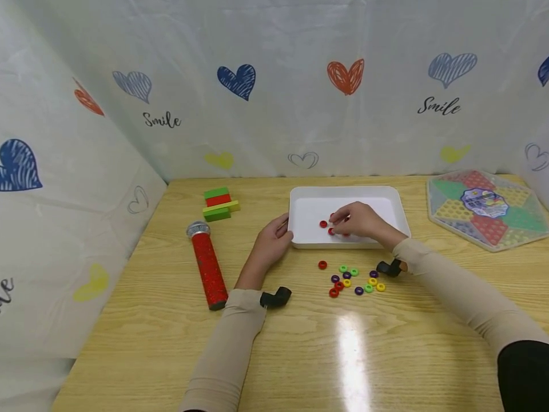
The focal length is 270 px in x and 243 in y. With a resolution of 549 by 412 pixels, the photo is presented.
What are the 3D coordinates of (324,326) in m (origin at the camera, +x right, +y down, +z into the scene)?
(0.093, 0.246, 0.481)

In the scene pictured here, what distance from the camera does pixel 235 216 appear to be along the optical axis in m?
0.693

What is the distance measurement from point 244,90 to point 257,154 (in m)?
0.195

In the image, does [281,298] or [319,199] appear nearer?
[281,298]

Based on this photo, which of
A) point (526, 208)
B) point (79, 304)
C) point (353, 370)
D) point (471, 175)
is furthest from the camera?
point (471, 175)

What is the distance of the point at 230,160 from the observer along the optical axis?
2.420 feet

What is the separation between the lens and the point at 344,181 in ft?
2.415

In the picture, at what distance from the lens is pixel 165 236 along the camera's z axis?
677mm

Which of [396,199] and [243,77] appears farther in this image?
[396,199]

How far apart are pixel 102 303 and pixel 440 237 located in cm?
72.8

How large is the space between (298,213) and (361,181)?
0.731 feet

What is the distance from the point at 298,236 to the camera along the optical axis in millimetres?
622

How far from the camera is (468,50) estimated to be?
0.443 metres

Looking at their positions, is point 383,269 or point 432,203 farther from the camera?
point 432,203

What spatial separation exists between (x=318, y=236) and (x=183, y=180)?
1.456 ft

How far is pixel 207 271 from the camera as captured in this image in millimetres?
551

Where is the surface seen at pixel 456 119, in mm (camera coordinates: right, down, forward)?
(410, -218, 560)

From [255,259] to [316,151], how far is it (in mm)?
345

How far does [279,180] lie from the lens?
2.559 ft

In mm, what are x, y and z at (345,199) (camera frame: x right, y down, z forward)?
(179, -19, 652)

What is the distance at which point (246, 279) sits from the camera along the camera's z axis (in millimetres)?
501

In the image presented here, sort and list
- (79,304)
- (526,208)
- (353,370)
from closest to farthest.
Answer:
(353,370) → (79,304) → (526,208)

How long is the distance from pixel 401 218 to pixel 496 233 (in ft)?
0.710
